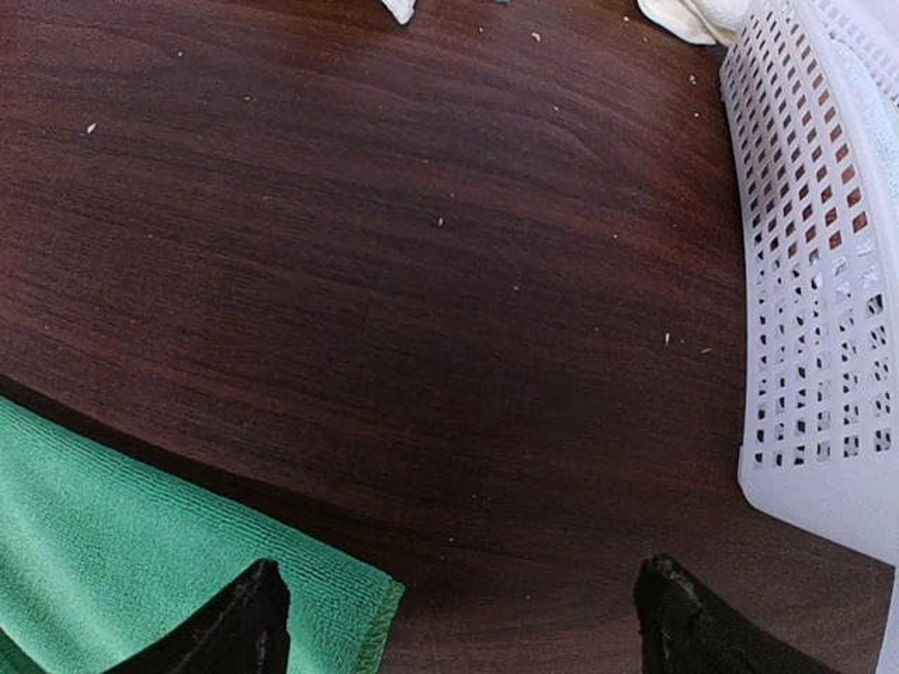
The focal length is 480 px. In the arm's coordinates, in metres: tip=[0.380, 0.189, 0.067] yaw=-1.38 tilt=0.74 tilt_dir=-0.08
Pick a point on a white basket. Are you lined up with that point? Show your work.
White basket: pixel (819, 450)
Spot straight below the gripper: (422, 549)
Offset right in the picture ≈ 0.125 m
Offset up in the picture ≈ 0.023 m
Picture right, in the arm's axes = (cos(yaw), sin(yaw)) = (cos(-1.38), sin(-1.38)) = (0.190, -0.982)
Picture up, in the arm's axes = (-sin(yaw), cos(yaw)) = (0.982, 0.190)
Move = offset right × picture right + offset up × picture up = 0.125 × (0.190, -0.982) + 0.023 × (0.982, 0.190) = (0.046, -0.118) m
New position = tip + move = (0.380, 0.189) + (0.046, -0.118) = (0.426, 0.071) m
Distance to move = √(0.046² + (-0.118)²) = 0.127 m
Lined up (within 0.02 m)? 0.127 ≥ 0.02, so no
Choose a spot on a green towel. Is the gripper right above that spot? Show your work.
Green towel: pixel (117, 548)
Spot straight below the gripper: (422, 549)
Offset right in the picture ≈ -0.101 m
Offset up in the picture ≈ -0.005 m
Picture right, in the arm's axes = (cos(yaw), sin(yaw)) = (cos(-1.38), sin(-1.38)) = (0.190, -0.982)
Picture up, in the arm's axes = (-sin(yaw), cos(yaw)) = (0.982, 0.190)
Move = offset right × picture right + offset up × picture up = -0.101 × (0.190, -0.982) + (-0.005) × (0.982, 0.190) = (-0.024, 0.098) m
New position = tip + move = (0.380, 0.189) + (-0.024, 0.098) = (0.356, 0.287) m
Distance to move = √((-0.024)² + 0.098²) = 0.101 m
Lined up (within 0.02 m)? 0.101 ≥ 0.02, so no
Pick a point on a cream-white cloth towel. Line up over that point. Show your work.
Cream-white cloth towel: pixel (700, 21)
Spot straight below the gripper: (422, 549)
Offset right in the picture ≈ 0.182 m
Offset up in the picture ≈ 0.302 m
Picture right, in the arm's axes = (cos(yaw), sin(yaw)) = (cos(-1.38), sin(-1.38)) = (0.190, -0.982)
Picture up, in the arm's axes = (-sin(yaw), cos(yaw)) = (0.982, 0.190)
Move = offset right × picture right + offset up × picture up = 0.182 × (0.190, -0.982) + 0.302 × (0.982, 0.190) = (0.331, -0.121) m
New position = tip + move = (0.380, 0.189) + (0.331, -0.121) = (0.711, 0.068) m
Distance to move = √(0.331² + (-0.121)²) = 0.352 m
Already lined up (within 0.02 m)? 0.352 ≥ 0.02, so no
